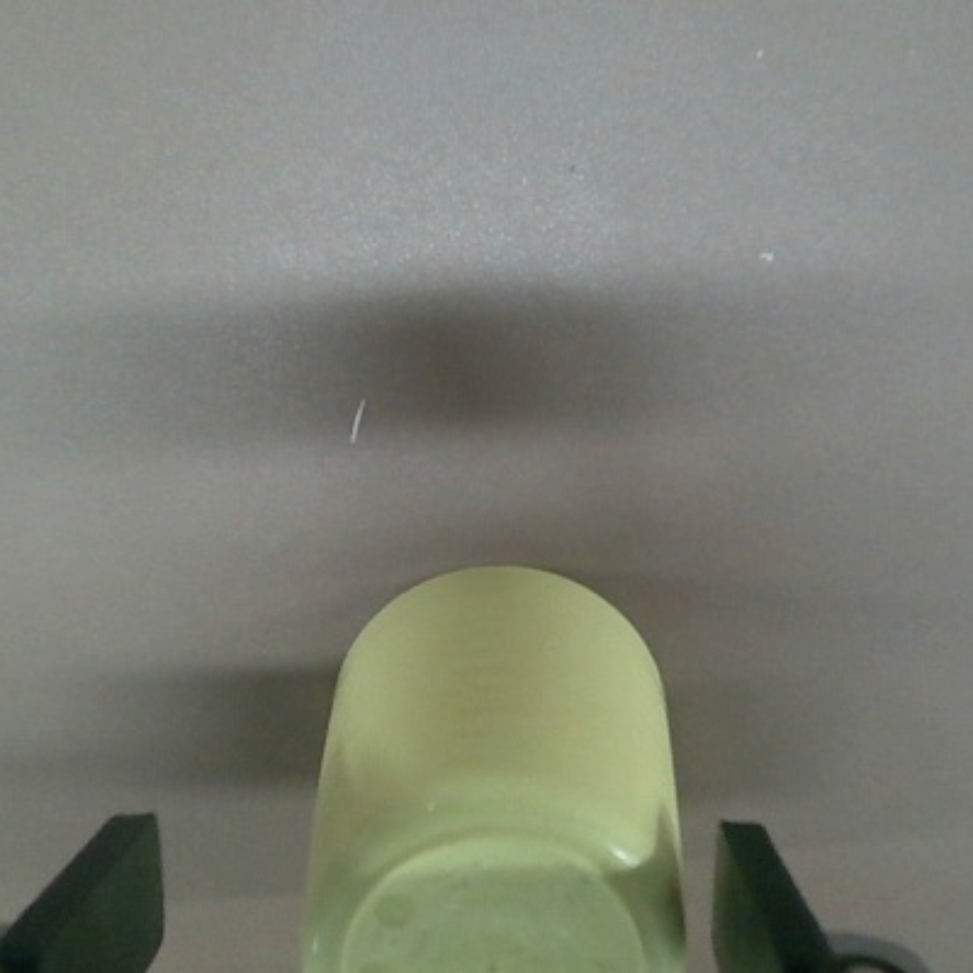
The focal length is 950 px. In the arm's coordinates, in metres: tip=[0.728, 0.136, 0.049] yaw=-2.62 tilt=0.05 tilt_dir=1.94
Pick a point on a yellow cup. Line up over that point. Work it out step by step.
Yellow cup: at (495, 910)
Spot straight below the gripper: (447, 842)
Error right in the picture ≈ 0.009 m
Error up in the picture ≈ 0.009 m (measured parallel to the ground, though from here the point appears below the landing spot)
Picture right, in the arm's axes = (cos(yaw), sin(yaw)) = (cos(-2.62), sin(-2.62)) = (-0.867, -0.498)
Picture up, in the arm's axes = (-sin(yaw), cos(yaw)) = (0.498, -0.867)
Move = error right × picture right + error up × picture up = 0.009 × (-0.867, -0.498) + 0.009 × (0.498, -0.867) = (-0.003, -0.012) m
Target = tip + move = (0.728, 0.136) + (-0.003, -0.012) = (0.725, 0.124) m
Distance to move = √((-0.003)² + (-0.012)²) = 0.012 m
Lined up before moving (within 0.02 m)? 0.012 < 0.02, so yes
